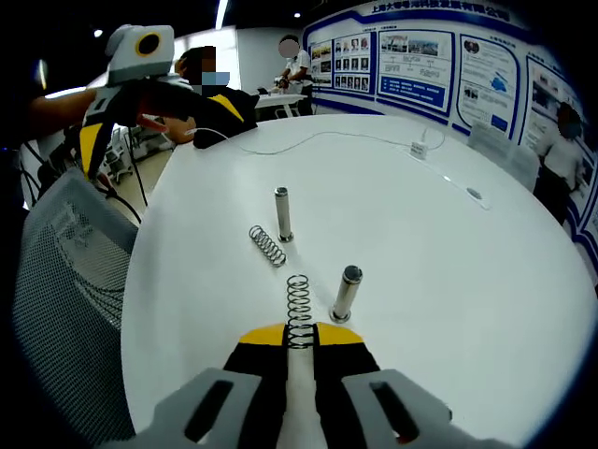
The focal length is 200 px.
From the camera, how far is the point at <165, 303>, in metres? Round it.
about 0.15 m

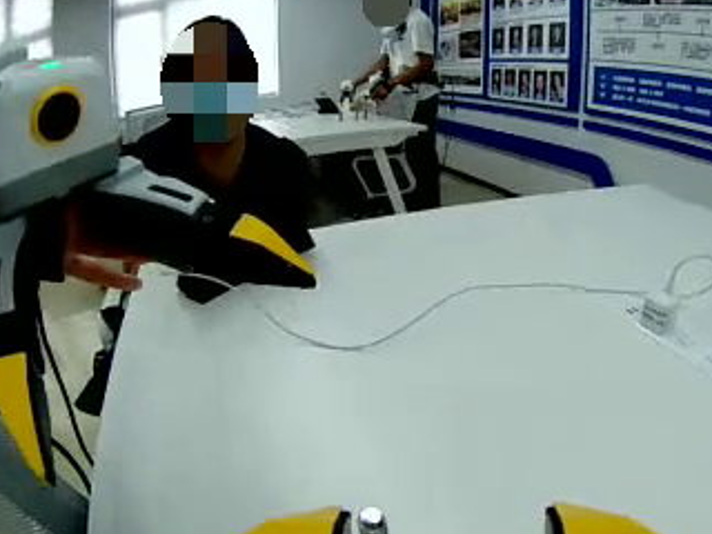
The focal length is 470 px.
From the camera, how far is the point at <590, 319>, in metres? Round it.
about 0.48 m

